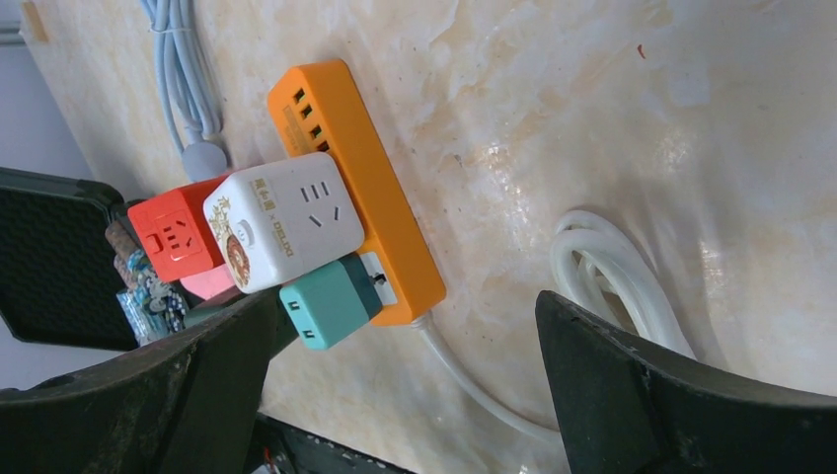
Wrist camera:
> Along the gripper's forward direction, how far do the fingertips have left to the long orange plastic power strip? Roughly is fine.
0.10 meters
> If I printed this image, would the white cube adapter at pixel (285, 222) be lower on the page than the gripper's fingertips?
no
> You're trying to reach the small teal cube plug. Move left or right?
left
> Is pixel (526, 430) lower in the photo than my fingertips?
yes
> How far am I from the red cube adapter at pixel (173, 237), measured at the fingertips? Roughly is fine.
0.22 meters
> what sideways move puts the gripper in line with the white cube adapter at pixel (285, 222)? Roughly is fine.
0.06 meters left
